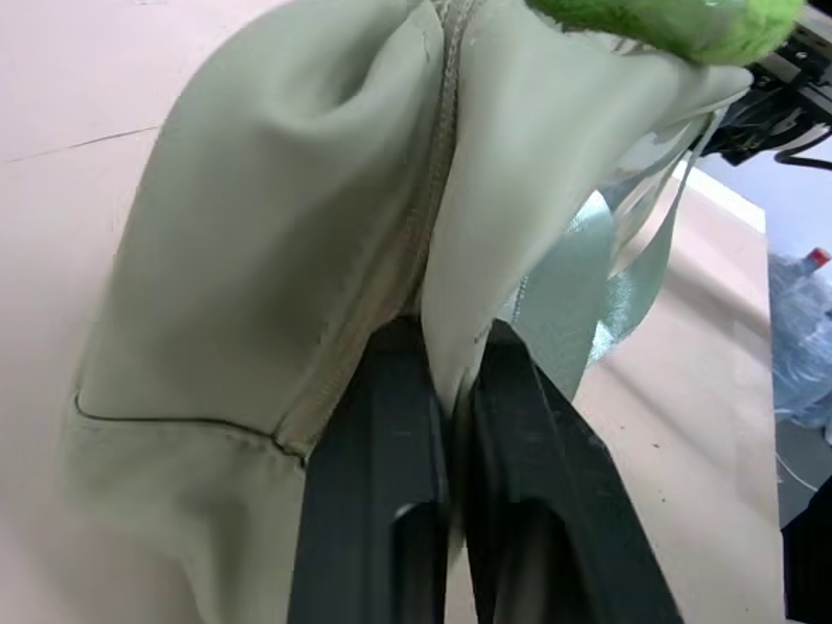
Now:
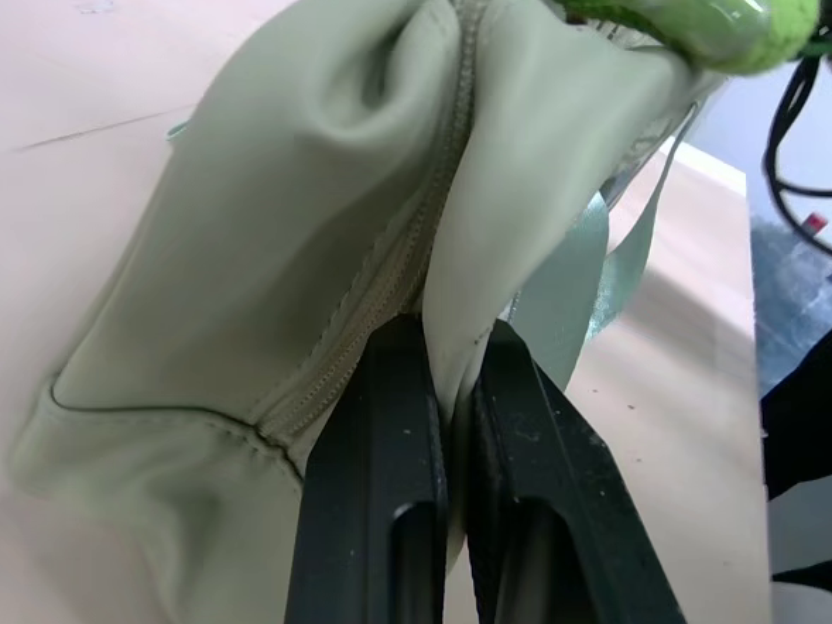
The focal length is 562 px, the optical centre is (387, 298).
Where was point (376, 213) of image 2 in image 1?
moved
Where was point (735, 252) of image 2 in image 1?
[754, 290]
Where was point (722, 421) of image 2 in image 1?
[741, 463]
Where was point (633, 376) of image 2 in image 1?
[658, 412]
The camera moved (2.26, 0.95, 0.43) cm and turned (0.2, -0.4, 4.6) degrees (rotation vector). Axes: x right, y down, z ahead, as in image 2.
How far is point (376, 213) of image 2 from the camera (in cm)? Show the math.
Same point in image 1: it moved, so can't triangulate
Estimated depth ≈ 8.5 cm
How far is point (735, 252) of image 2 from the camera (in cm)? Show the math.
Same point in image 1: (754, 290)
Lens distortion: small
Corrected for the turn = (754, 290) rotated by (-0.2, 0.4, -4.6) degrees = (758, 262)
Parallax in x = 758 − 735 = 23 px
Pixels from centre = 758 − 387 = 371 px
Depth = (focal length × move right − pixels from centre × move ahead) ÷ parallax = (562 × 2.26 − 371 × 0.43) ÷ 23 = (1270.12 − 159.53) ÷ 23 = 1110.59 ÷ 23 = 48.3 cm
